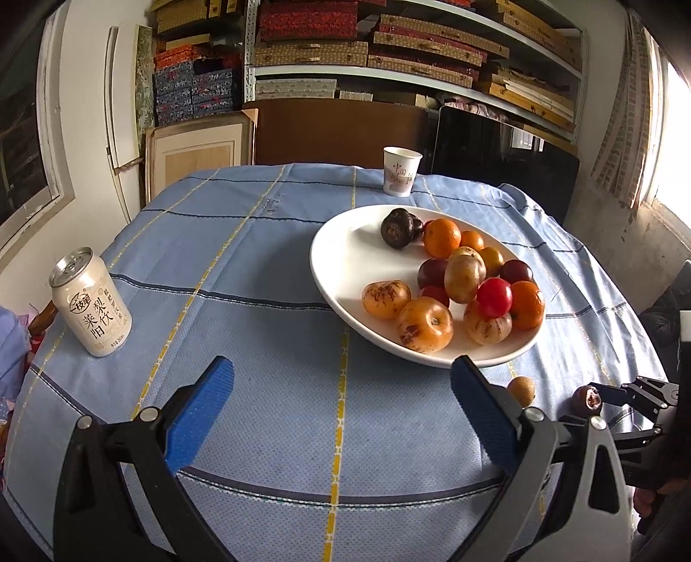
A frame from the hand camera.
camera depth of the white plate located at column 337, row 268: 27.2 cm
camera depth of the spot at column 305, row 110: 105.5 cm
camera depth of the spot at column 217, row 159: 109.1 cm
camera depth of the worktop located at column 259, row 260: 29.8 cm
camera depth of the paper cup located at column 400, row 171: 44.1 cm
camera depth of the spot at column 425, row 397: 18.4 cm
